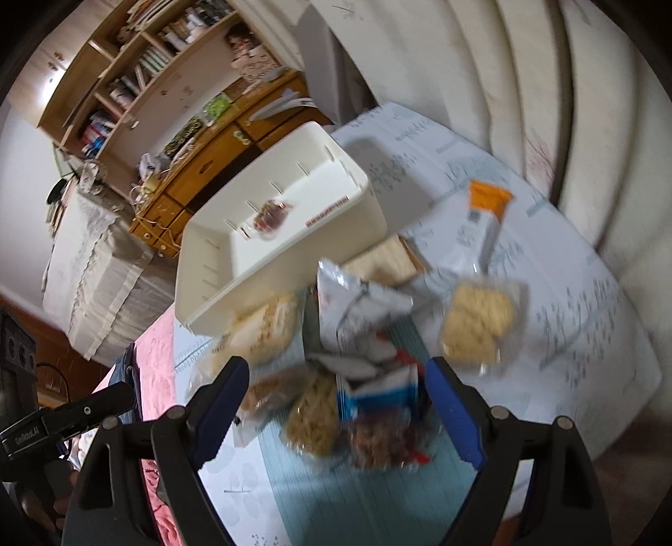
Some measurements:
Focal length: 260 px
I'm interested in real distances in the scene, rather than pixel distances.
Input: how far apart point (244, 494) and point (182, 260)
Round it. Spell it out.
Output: Thirty-eight centimetres
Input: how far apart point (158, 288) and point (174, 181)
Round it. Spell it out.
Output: Sixty-seven centimetres
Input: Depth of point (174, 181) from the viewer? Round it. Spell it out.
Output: Ninety-six centimetres
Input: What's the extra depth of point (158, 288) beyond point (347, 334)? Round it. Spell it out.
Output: One hundred eight centimetres
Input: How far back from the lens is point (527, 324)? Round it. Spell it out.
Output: Nineteen centimetres
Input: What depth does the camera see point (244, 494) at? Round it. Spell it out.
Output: Twenty-five centimetres
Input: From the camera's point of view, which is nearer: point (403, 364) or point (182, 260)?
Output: Point (403, 364)
